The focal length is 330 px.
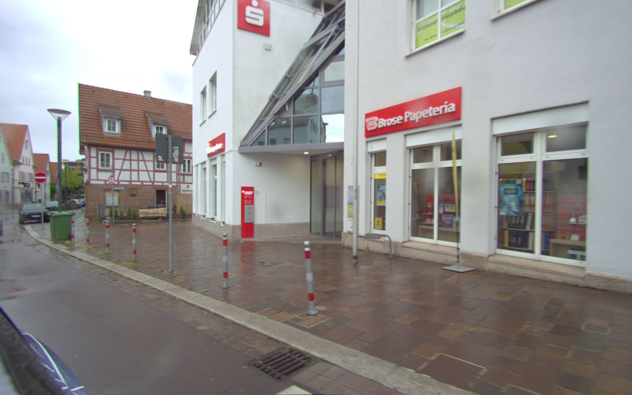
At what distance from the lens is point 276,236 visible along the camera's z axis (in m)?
12.3

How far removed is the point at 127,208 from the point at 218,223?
16.1m

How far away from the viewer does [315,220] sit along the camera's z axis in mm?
13122

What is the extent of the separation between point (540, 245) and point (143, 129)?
94.5ft

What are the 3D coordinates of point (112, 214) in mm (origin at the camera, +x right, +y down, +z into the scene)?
(-13893, 1254, 22961)

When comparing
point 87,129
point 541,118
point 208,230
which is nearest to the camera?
point 541,118

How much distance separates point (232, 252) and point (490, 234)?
8.12 m

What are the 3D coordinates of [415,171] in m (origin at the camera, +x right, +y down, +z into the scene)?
(2.62, -0.60, 8.26)

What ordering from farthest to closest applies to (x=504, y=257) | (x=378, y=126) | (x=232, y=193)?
(x=232, y=193)
(x=378, y=126)
(x=504, y=257)

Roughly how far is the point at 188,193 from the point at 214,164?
16.9m

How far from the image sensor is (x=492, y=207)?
6.39 metres

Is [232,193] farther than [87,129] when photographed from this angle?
No

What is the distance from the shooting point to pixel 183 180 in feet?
97.0

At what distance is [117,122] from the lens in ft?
83.8

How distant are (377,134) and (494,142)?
10.3ft

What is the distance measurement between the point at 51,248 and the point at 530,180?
14109mm

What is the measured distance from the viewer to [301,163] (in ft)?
42.0

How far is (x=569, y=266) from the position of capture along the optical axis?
5.50 m

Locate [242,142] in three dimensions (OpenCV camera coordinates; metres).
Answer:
(-2.42, -1.85, 11.59)

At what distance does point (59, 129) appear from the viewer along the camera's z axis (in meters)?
13.5

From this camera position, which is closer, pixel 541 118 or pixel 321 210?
pixel 541 118

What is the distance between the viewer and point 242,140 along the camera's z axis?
11600 mm

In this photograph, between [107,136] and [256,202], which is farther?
[107,136]
